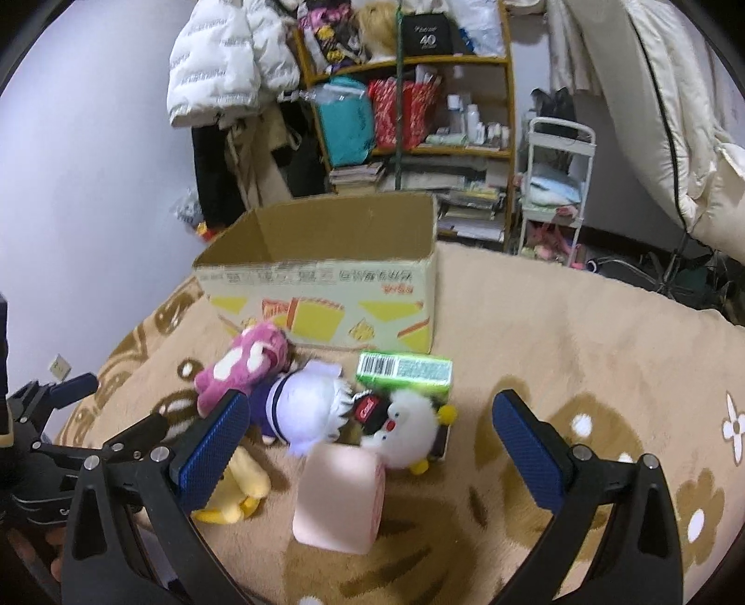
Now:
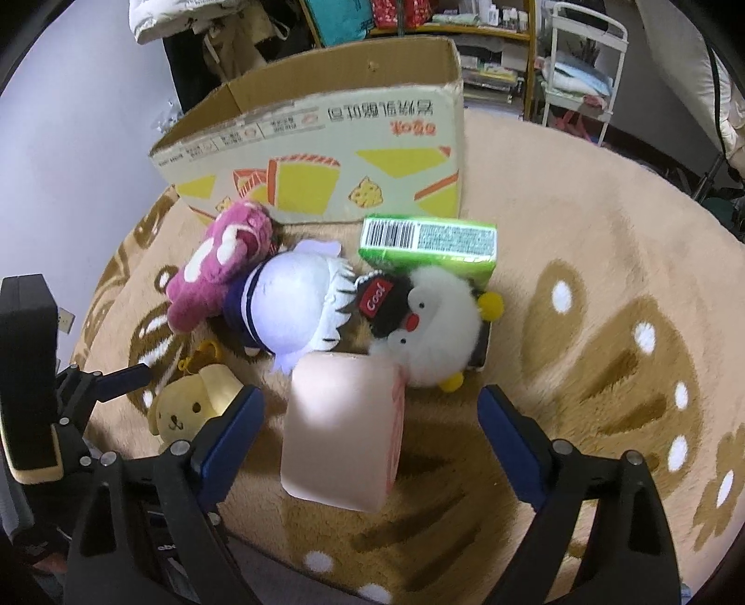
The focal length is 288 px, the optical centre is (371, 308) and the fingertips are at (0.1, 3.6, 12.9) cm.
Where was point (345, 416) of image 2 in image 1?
[341, 486]
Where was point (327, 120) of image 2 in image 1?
[338, 279]
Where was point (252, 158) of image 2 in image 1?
[278, 293]
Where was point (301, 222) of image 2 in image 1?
[310, 344]
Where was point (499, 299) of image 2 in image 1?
[454, 409]
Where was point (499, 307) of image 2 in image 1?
[453, 415]
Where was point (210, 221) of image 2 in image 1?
[236, 332]
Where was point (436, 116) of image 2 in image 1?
[413, 281]
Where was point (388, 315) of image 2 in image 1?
[374, 420]
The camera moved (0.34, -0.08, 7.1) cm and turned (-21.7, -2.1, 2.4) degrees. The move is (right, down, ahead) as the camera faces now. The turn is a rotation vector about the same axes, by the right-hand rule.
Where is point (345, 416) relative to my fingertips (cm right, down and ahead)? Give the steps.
Same point in image 1: (341, 486)
Lens distortion: too large to triangulate
Depth: about 12.1 cm
Right of the camera: about -1.2 cm
Down from the camera: about 4.8 cm
Offset = (right, down, depth) - fingertips = (-1.2, 4.8, 12.1) - (0.1, 3.6, 12.9) = (-1.3, 1.2, -0.8) cm
Between the fingers? yes
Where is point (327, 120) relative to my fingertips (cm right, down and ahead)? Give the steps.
Same point in image 1: (338, 279)
Lens distortion: too large to triangulate
Depth: about 13.6 cm
Right of the camera: about -2.5 cm
Down from the camera: about -10.6 cm
Offset = (right, down, depth) - fingertips = (-2.5, -10.6, 13.6) - (0.1, 3.6, 12.9) = (-2.6, -14.2, 0.7) cm
Between the fingers? no
